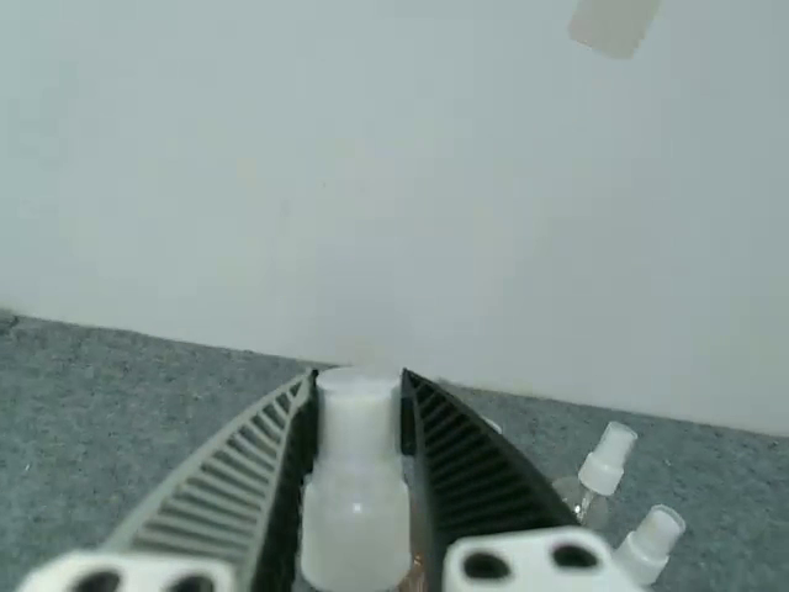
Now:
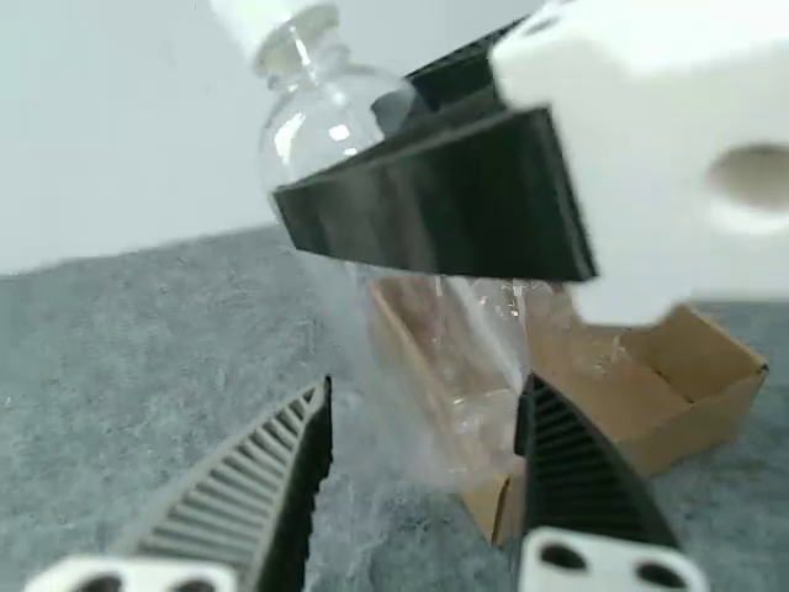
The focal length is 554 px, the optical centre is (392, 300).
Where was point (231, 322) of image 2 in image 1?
hidden
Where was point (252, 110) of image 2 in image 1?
[330, 279]
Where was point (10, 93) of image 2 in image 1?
[143, 198]
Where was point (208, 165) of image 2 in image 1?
[274, 305]
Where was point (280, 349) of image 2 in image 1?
hidden
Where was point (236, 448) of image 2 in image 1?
on the gripper
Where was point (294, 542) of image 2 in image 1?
on the gripper
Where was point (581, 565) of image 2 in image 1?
on the gripper
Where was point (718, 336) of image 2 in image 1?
out of view
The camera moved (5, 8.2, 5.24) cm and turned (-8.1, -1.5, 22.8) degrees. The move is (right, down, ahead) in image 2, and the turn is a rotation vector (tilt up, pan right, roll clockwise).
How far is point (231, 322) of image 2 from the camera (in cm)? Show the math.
In image 1: hidden, so can't triangulate
Depth: about 35.8 cm
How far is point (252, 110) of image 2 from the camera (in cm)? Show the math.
In image 1: (330, 279)
Lens distortion: small
Corrected for the turn = (330, 279) rotated by (8.1, 1.5, -22.8) degrees = (325, 225)
Disparity in y = 225 - 110 = 115 px
Pixels from centre = 225 - 300 = -75 px
Depth = (focal length * move down - pixels from centre * move ahead) / disparity = (554 * 8.2 - (-75) * 5.24) / 115 = (4542.8 - (-393)) / 115 = 4935.8 / 115 = 42.9 cm
